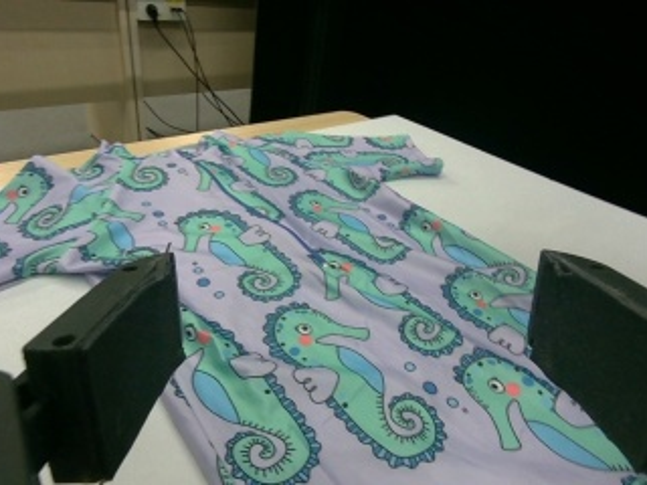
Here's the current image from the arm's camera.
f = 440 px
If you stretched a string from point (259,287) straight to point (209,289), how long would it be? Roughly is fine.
3 centimeters.
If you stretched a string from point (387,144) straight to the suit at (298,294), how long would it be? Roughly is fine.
31 centimeters.
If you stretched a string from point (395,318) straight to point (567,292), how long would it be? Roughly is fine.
22 centimeters.
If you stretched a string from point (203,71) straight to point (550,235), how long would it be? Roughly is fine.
162 centimeters.
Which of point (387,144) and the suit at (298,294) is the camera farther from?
Point (387,144).
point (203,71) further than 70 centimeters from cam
Yes.
